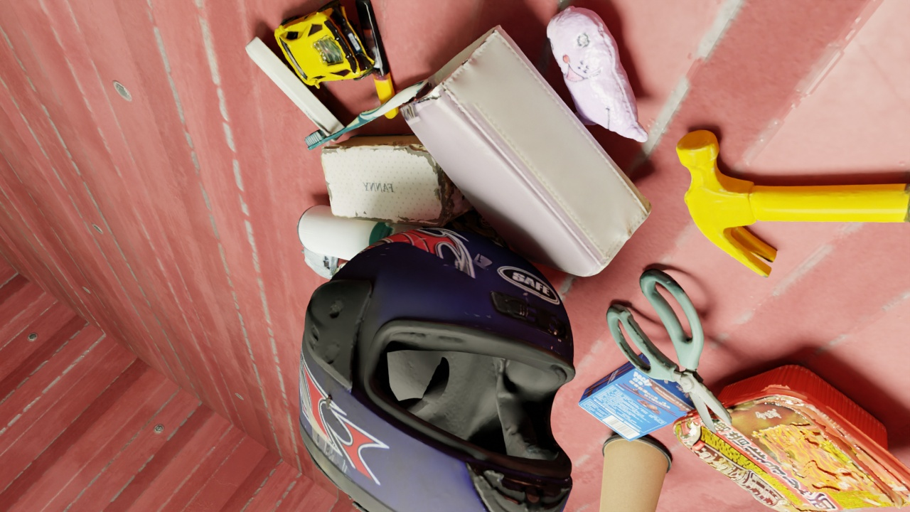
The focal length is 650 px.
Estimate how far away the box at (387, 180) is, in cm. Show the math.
Edge pixels: (330, 206), (472, 206)
Actual size across the line of sight ≈ 15.0 cm
Apparent size = 472 - 330 = 142 px
Distance = focal length · actual size / apparent size = 650 · 15.0 / 142 = 68.7 cm
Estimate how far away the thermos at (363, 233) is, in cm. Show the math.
Edge pixels: (297, 231), (417, 227)
Actual size across the line of sight ≈ 14.8 cm
Apparent size = √((417 - 297)² + (231 - 227)²) = 120 px
Distance = focal length · actual size / apparent size = 650 · 14.8 / 120 = 80.2 cm
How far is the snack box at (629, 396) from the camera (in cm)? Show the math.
Edge pixels: (578, 402), (694, 409)
Actual size across the line of sight ≈ 14.1 cm
Apparent size = √((694 - 578)² + (409 - 402)²) = 116 px
Distance = focal length · actual size / apparent size = 650 · 14.1 / 116 = 79.0 cm
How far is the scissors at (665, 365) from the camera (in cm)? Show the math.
Edge pixels: (639, 282), (731, 420)
Actual size across the line of sight ≈ 16.1 cm
Apparent size = √((731 - 639)² + (420 - 282)²) = 166 px
Distance = focal length · actual size / apparent size = 650 · 16.1 / 166 = 63.0 cm
